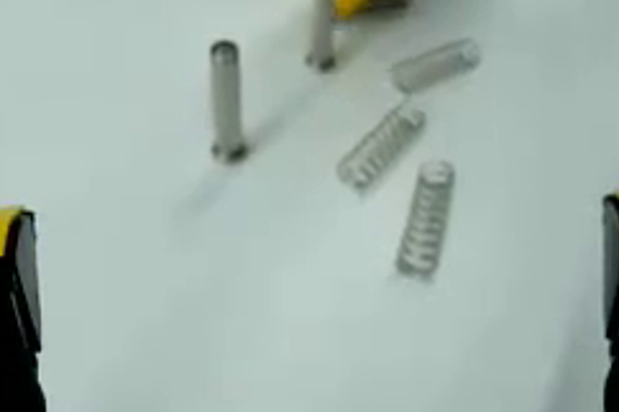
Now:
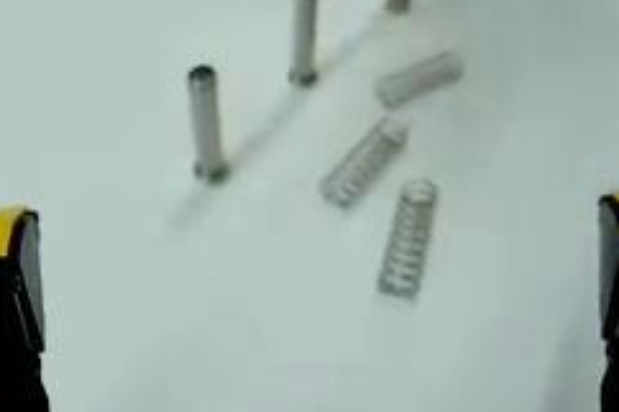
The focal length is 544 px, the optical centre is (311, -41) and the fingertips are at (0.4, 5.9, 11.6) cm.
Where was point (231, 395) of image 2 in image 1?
[242, 377]
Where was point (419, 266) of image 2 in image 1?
[436, 246]
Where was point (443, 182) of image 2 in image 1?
[461, 165]
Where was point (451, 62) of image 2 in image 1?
[467, 50]
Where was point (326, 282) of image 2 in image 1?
[337, 268]
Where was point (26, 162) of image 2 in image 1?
[37, 146]
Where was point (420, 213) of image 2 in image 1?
[438, 195]
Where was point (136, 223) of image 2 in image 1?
[148, 207]
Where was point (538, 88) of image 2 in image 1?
[552, 79]
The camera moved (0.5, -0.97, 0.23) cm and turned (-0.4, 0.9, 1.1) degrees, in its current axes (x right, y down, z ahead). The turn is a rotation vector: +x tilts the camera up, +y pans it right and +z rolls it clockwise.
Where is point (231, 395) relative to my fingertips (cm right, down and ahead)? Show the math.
In image 1: (242, 377)
Lens distortion: too large to triangulate
Depth by eye ~ 13.6 cm
Right of the camera ~ -2.6 cm
Down from the camera ~ 14.5 cm
From the fingertips = (right, down, depth) - fingertips = (-2.6, 14.5, 13.6) - (0.4, 5.9, 11.6) = (-3.0, 8.6, 2.0) cm
Would closing now pinch that exact spot? no
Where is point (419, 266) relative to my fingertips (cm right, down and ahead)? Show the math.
In image 1: (436, 246)
Lens distortion: too large to triangulate
Depth by eye ~ 18.7 cm
Right of the camera ~ 4.3 cm
Down from the camera ~ 12.1 cm
From the fingertips = (right, down, depth) - fingertips = (4.3, 12.1, 18.7) - (0.4, 5.9, 11.6) = (3.9, 6.2, 7.1) cm
Would closing now pinch that exact spot? no
